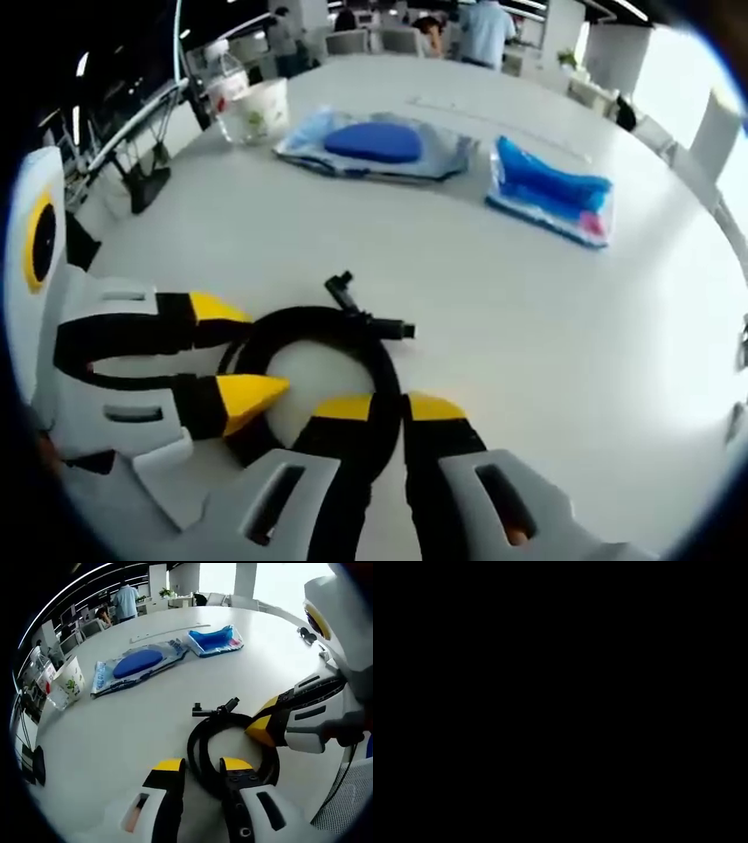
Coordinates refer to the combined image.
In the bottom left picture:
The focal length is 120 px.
[request] Distance of the thin white strip located at (169, 632) relative to the white round table located at (116, 738)? Measure in mm.
[reply] 362
[request] If you measured from the camera, how much farther would the thin white strip located at (169, 632) be than the white round table located at (116, 738)? Measure in mm.
[reply] 215
[request] Depth difference? pixel (209, 659) vs. pixel (164, 738). Measure in mm.
[reply] 98
[request] Depth reading at pixel (199, 613)? Measure in mm.
[reply] 563
[request] I want the one farther from the camera, pixel (116, 695) or pixel (119, 629).
[reply] pixel (119, 629)
[request] Let me know whether pixel (285, 758) is farther from the camera than 300 millimeters.
[reply] no
